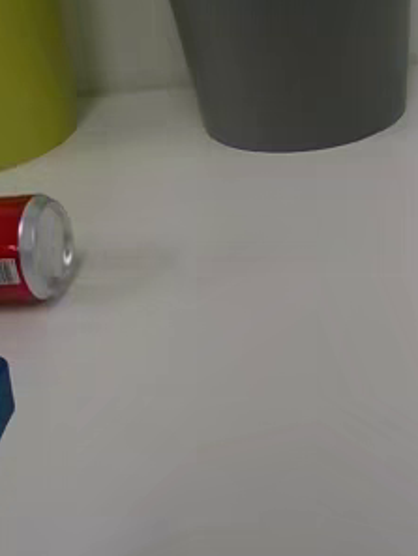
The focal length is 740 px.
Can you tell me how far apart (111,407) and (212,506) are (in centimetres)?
6.9

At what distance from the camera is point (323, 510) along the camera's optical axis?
247 millimetres

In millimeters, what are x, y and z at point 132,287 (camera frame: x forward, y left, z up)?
(383, 38, -4)

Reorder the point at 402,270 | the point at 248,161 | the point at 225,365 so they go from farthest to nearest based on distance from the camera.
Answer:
1. the point at 248,161
2. the point at 402,270
3. the point at 225,365

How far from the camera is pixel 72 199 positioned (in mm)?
488

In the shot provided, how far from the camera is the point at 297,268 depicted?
372mm

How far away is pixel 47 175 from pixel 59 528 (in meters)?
0.317

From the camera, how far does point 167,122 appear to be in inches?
23.13

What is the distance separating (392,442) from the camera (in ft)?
0.870

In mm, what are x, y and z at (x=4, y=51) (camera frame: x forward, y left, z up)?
(513, 144, 159)

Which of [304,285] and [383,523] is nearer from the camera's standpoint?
[383,523]

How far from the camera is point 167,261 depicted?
39.9 cm

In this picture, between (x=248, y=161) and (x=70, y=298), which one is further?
(x=248, y=161)

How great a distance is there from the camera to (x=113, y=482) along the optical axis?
0.275 metres

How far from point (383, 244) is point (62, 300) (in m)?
0.165

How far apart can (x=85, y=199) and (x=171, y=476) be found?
254 millimetres

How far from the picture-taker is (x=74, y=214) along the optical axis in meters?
0.468

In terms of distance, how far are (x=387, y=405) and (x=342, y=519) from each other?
5.3 cm

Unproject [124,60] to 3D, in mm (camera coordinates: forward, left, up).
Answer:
(665, 78, 200)

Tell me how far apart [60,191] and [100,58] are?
220 millimetres

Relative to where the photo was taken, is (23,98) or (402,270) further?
(23,98)

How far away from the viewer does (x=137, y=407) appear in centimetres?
30.5

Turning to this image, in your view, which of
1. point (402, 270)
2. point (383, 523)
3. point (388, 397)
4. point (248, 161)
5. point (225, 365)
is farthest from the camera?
point (248, 161)
